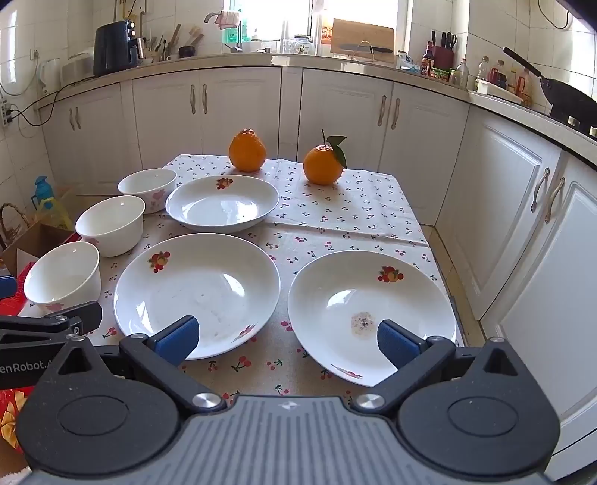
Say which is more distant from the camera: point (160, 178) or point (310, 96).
point (310, 96)
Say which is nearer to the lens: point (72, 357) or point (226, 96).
point (72, 357)
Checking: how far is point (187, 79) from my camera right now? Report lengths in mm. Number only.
1002
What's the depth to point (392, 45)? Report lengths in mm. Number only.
1124
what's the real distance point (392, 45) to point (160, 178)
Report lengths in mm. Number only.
1455
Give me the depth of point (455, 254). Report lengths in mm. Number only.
1081
